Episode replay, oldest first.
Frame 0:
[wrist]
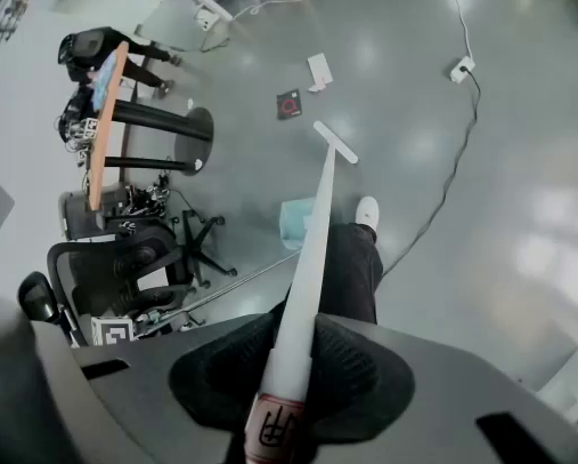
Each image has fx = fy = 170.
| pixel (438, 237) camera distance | 667mm. |
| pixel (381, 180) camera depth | 745mm. |
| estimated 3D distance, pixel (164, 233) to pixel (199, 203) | 559mm. |
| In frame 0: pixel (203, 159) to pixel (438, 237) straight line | 1612mm. |
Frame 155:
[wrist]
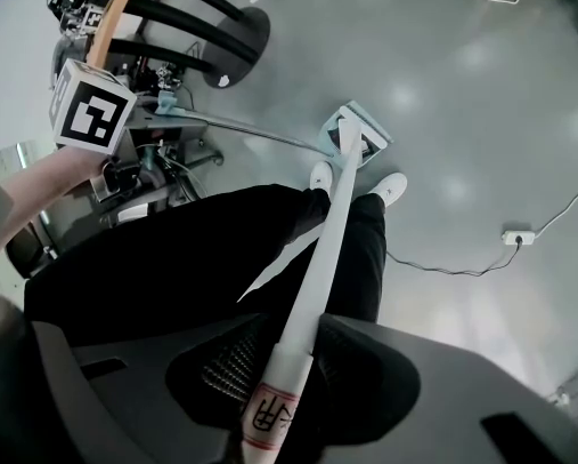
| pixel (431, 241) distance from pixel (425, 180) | 285mm. |
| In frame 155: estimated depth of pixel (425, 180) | 603mm. |
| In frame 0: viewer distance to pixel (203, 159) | 1226mm. |
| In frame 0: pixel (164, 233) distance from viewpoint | 838mm. |
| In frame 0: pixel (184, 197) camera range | 1422mm. |
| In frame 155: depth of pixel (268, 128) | 854mm. |
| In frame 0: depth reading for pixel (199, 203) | 1338mm. |
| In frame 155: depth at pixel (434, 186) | 590mm. |
